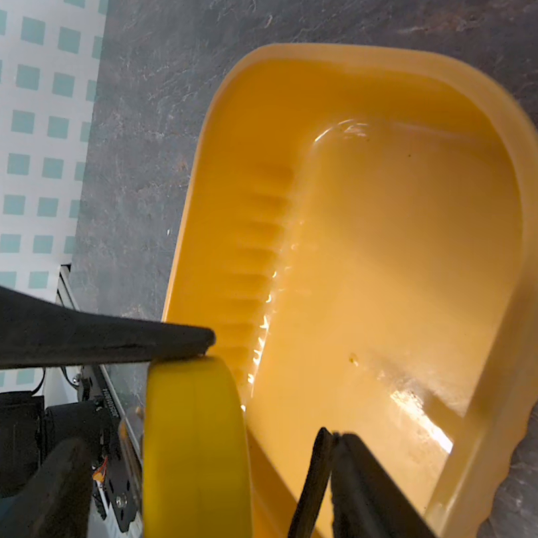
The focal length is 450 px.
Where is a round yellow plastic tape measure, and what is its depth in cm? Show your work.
Position in the image: (195, 454)
Edges: (142, 494), (251, 493)
Apparent span = √((251 − 142)² + (494 − 493)²) = 109 px
Real span ≈ 2.1 cm
Distance = focal length × real span ÷ apparent span = 450 × 2.1 ÷ 109 = 8.7 cm
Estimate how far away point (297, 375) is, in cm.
24.7
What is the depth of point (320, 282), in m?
0.236
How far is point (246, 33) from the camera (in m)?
0.316
